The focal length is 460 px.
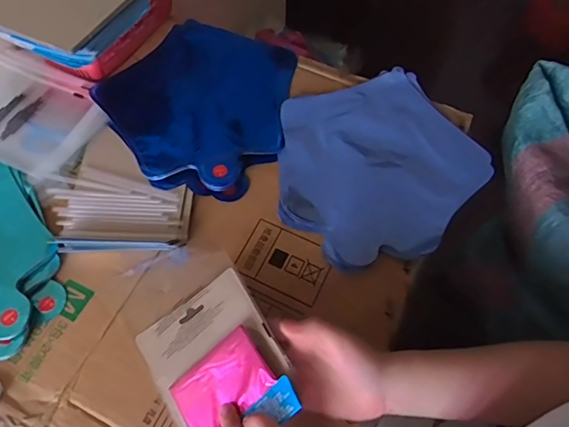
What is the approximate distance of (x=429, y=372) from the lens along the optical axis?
0.384m

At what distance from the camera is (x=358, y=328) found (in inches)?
18.21

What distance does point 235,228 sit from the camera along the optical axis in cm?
50.2

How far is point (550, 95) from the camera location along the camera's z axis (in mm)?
585

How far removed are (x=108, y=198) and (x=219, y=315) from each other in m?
0.197

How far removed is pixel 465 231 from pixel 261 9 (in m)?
0.952

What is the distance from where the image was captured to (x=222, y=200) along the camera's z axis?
20.31 inches

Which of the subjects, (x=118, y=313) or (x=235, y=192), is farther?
(x=235, y=192)

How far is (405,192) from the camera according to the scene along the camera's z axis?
20.90 inches

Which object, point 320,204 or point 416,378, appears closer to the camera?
point 416,378

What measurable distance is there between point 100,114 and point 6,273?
0.215 metres

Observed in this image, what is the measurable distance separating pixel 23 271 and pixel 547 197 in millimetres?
577

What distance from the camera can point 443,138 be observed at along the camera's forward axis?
571 millimetres

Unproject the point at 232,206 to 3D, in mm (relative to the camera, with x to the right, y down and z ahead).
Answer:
(-57, -8, 514)

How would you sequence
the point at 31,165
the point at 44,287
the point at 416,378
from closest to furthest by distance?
1. the point at 416,378
2. the point at 44,287
3. the point at 31,165

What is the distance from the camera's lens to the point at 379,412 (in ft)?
1.267

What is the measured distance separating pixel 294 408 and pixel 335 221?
0.679 feet

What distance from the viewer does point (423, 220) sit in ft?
1.682

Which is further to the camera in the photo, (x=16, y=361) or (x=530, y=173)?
(x=530, y=173)

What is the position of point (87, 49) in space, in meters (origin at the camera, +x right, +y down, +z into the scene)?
(-0.212, -0.176, 0.496)

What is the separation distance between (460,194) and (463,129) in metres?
0.106

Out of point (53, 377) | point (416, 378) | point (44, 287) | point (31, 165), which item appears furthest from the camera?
point (31, 165)

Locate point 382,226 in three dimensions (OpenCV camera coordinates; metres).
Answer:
(0.106, 0.015, 0.501)
